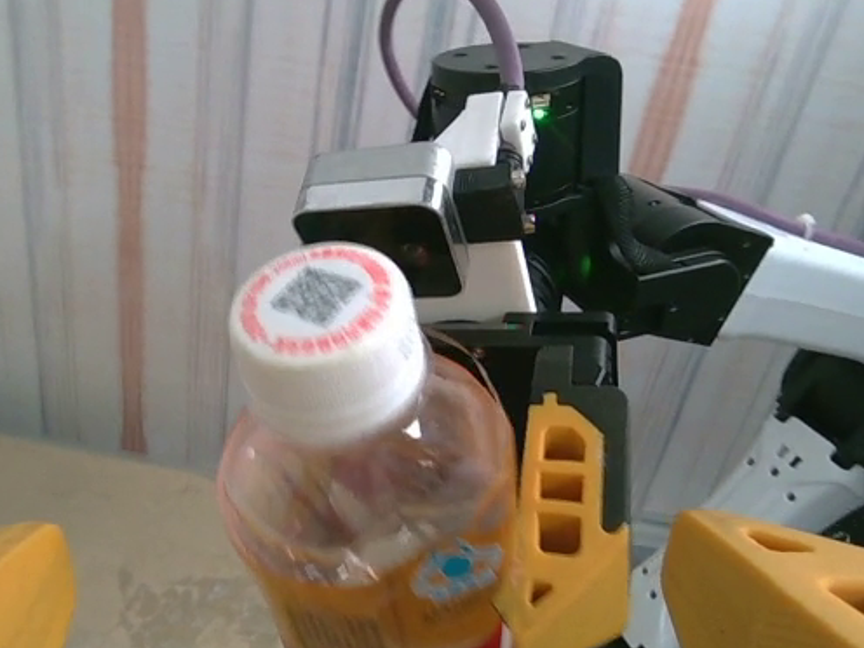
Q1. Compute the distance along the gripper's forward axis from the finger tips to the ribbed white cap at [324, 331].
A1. 20 mm.

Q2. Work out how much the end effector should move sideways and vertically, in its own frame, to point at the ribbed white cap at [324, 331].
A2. 5 mm left, then 22 mm up.

